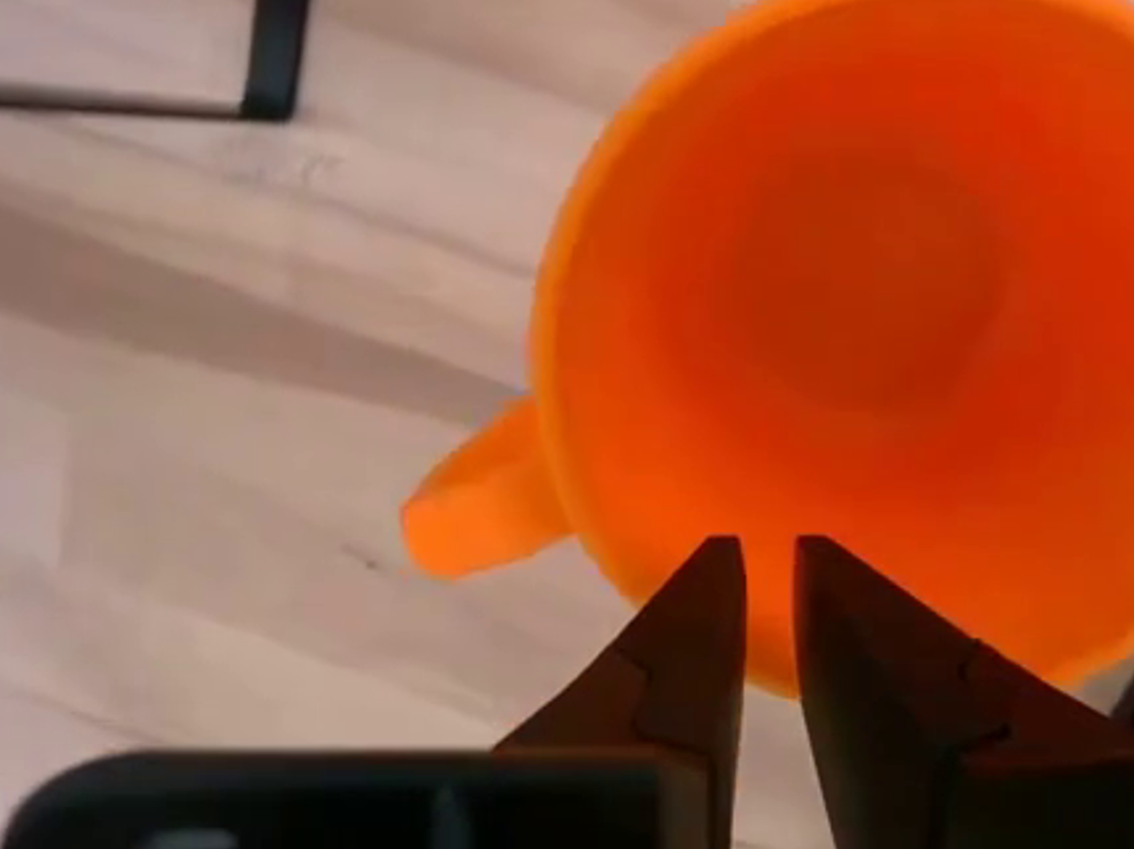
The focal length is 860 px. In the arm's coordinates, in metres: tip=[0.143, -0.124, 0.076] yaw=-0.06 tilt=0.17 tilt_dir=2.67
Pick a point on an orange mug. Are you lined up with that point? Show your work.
Orange mug: pixel (929, 336)
Where the gripper would land: (805, 413)
Error right in the picture ~ 0.024 m
Error up in the picture ~ 0.014 m
Picture right, in the arm's axes = (cos(yaw), sin(yaw)) = (cos(-0.06), sin(-0.06)) = (0.998, -0.060)
Picture up, in the arm's axes = (-sin(yaw), cos(yaw)) = (0.060, 0.998)
Move = error right * picture right + error up * picture up = 0.024 * (0.998, -0.060) + 0.014 * (0.060, 0.998) = (0.025, 0.013) m
Target = tip + move = (0.143, -0.124) + (0.025, 0.013) = (0.168, -0.111) m
Distance to move = sqrt(0.025**2 + 0.013**2) = 0.028 m
Lined up (within 0.02 m)? 0.028 >= 0.02, so no
